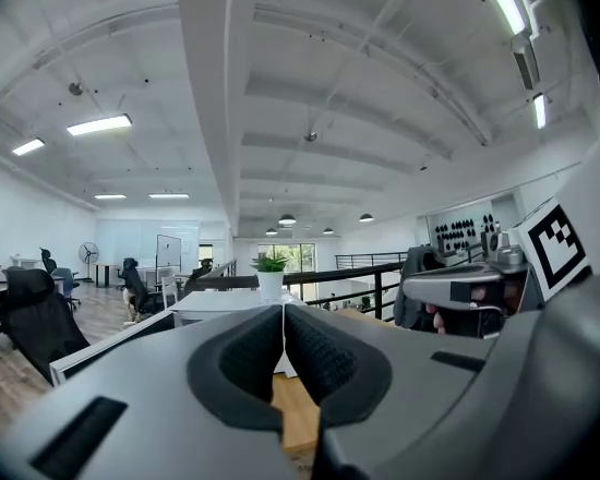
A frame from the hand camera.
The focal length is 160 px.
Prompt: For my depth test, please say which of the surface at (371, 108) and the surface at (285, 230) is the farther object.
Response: The surface at (285, 230)

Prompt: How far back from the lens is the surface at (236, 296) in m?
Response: About 0.65 metres

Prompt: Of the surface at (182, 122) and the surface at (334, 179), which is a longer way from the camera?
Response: The surface at (334, 179)

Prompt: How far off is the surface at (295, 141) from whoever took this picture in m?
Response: About 3.78 metres

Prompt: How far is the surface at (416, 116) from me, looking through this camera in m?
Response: About 2.75 metres

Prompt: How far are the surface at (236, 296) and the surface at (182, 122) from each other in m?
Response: About 3.90 metres

